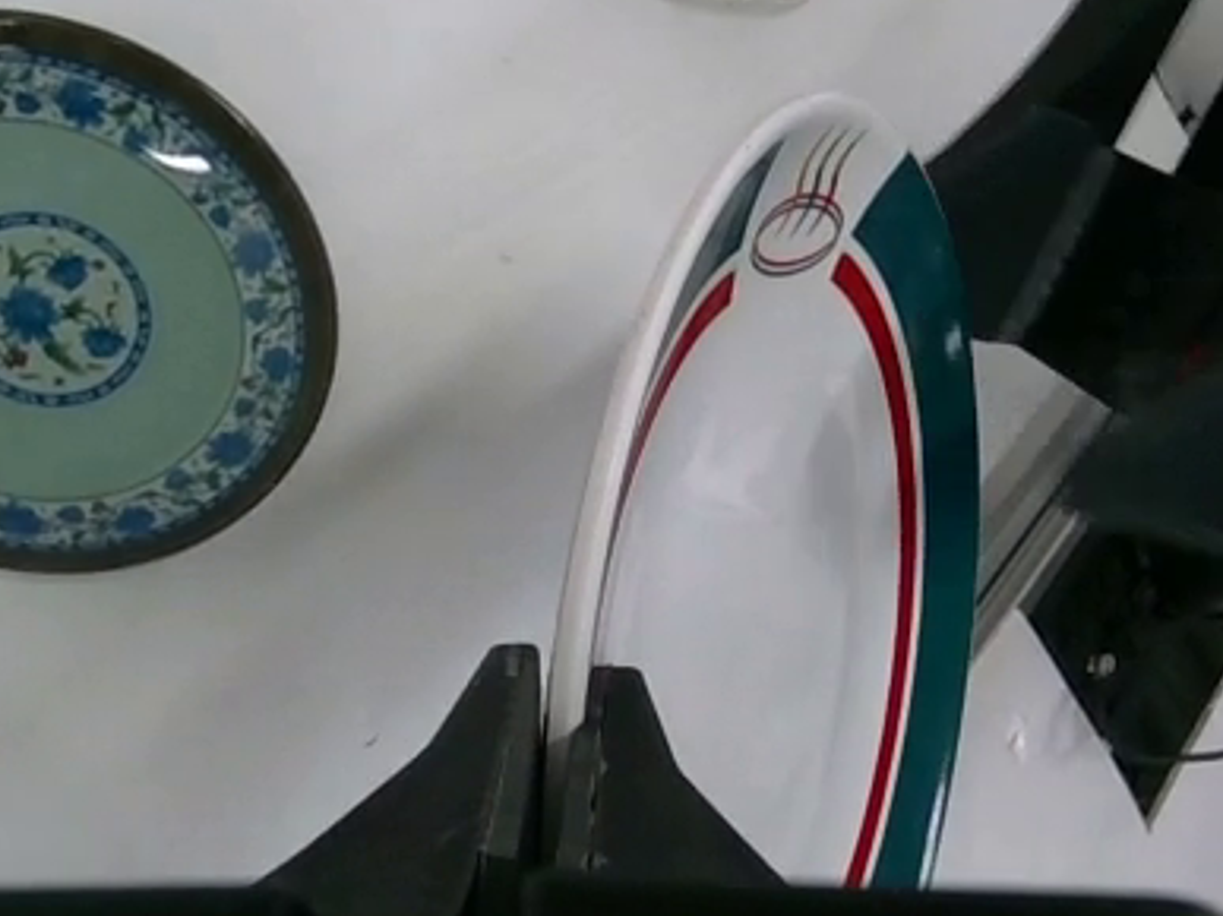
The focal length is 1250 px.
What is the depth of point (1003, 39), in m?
0.592
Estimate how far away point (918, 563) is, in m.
0.261
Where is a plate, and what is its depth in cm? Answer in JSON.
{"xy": [26, 311], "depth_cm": 32.9}
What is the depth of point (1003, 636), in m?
0.517
